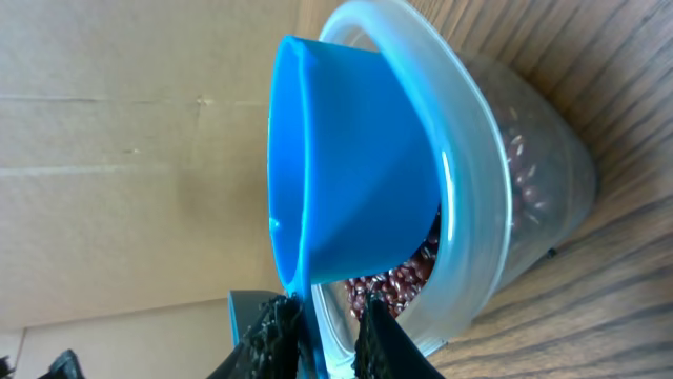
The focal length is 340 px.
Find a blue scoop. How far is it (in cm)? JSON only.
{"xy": [353, 185], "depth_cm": 9.0}
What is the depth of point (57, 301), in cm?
86.1
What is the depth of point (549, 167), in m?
0.097
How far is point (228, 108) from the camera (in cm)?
50.8
